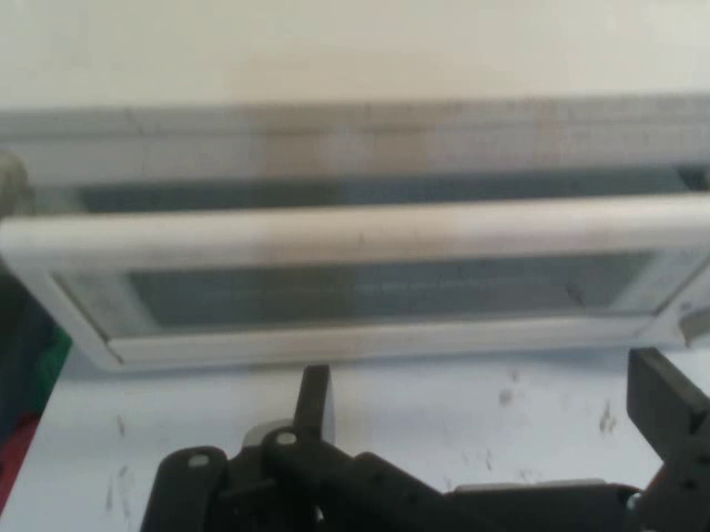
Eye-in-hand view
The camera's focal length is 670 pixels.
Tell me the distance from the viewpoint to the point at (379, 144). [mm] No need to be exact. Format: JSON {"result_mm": 286}
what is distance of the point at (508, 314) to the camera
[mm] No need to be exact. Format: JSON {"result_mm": 486}
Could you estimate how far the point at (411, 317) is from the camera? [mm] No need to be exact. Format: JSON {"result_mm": 487}
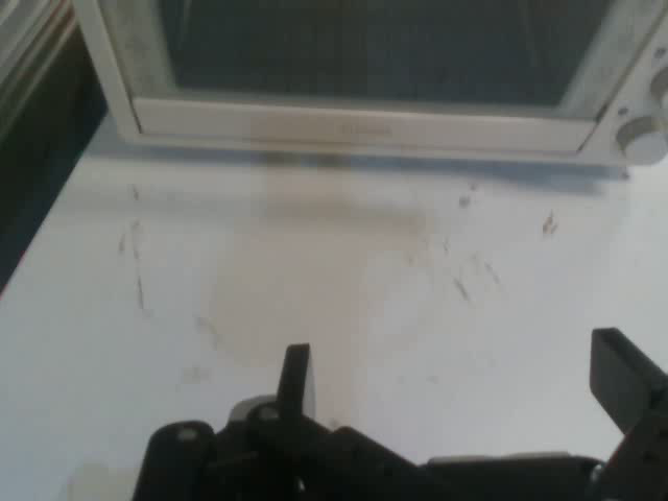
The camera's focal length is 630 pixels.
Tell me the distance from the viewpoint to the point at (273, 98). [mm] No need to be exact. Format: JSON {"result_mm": 524}
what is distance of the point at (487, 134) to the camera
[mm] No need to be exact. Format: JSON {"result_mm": 545}
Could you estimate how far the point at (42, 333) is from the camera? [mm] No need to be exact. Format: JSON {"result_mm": 481}
